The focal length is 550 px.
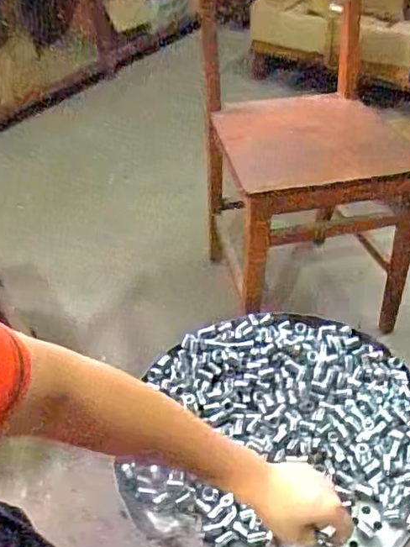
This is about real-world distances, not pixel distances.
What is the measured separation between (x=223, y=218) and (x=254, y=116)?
274mm

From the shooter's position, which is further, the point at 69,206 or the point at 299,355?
the point at 69,206

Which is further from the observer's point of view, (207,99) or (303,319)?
(207,99)

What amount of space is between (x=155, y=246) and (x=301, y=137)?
530mm

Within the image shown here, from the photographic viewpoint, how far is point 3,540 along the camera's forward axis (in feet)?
1.419

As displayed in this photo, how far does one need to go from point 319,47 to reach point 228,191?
1428 millimetres

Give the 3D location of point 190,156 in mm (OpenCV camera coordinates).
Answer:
(-24, -274, 1379)

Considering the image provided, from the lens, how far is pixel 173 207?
149.6 centimetres

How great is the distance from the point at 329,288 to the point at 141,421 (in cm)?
109.4

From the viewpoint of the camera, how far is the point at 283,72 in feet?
8.581

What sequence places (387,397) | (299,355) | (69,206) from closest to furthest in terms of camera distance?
(387,397)
(299,355)
(69,206)

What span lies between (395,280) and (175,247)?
0.594 meters

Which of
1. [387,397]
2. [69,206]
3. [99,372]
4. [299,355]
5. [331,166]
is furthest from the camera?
[69,206]

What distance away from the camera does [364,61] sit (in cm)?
228.7

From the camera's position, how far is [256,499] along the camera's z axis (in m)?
0.477

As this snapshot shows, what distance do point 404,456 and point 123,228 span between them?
112.1 centimetres

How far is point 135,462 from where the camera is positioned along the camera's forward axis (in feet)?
2.074

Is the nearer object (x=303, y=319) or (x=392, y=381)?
(x=392, y=381)

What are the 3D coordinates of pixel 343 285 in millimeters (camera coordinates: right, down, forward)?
(377, 34, 1448)

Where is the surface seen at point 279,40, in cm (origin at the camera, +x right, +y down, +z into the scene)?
(34.8, -101.4, 253.9)

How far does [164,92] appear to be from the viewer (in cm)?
129.9

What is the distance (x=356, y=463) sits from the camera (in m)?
0.615

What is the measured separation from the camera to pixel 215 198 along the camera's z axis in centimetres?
140.8
